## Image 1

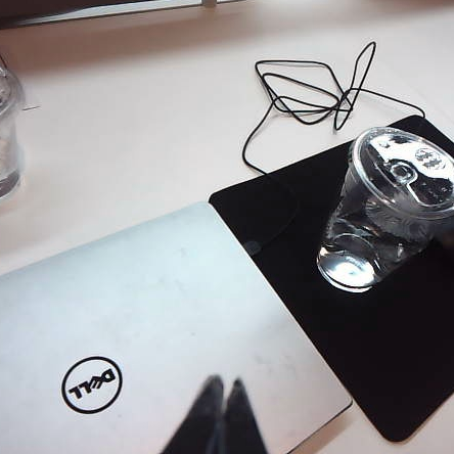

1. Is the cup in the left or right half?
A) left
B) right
B) right
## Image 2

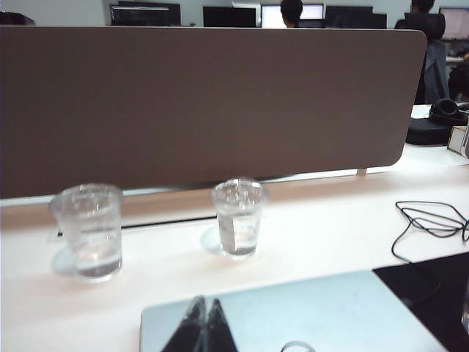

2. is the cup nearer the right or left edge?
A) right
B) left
B) left
